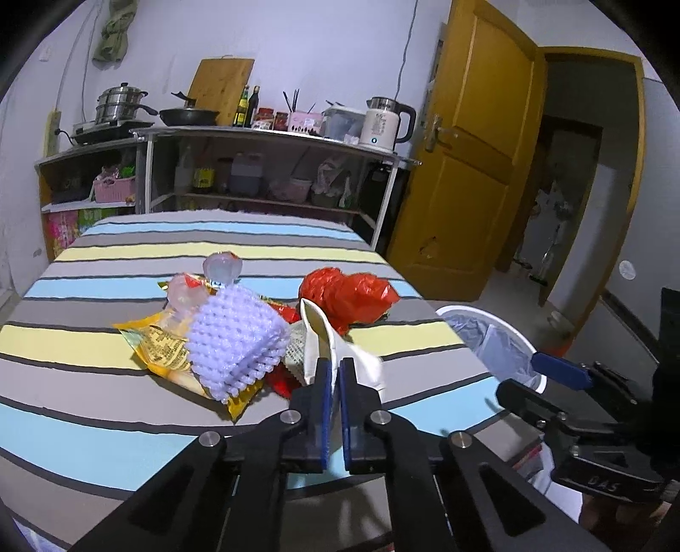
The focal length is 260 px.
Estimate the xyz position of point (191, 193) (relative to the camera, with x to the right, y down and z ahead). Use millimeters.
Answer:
(-714, -506, 1065)

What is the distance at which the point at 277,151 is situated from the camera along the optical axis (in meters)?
1.194

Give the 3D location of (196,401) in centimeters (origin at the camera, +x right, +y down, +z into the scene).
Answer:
(-10.1, 7.6, 15.8)

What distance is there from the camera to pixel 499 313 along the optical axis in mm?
1622

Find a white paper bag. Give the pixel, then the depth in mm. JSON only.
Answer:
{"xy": [322, 335], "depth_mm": 142}

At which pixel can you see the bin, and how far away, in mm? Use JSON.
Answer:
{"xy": [502, 339], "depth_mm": 456}

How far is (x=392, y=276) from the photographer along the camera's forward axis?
1.365 ft

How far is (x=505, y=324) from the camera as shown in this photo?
455 millimetres

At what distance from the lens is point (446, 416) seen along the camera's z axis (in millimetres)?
195

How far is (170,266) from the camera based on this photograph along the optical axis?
0.966 feet

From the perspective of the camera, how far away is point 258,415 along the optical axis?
165mm

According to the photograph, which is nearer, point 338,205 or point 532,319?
point 338,205

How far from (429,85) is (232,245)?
124.6 cm

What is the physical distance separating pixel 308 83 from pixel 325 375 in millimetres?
1477

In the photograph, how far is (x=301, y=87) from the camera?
1029 millimetres

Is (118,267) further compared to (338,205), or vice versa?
(338,205)

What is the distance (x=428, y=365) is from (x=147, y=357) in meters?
0.252

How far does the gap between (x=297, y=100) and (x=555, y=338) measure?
7.771 feet

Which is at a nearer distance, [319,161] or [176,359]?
[176,359]
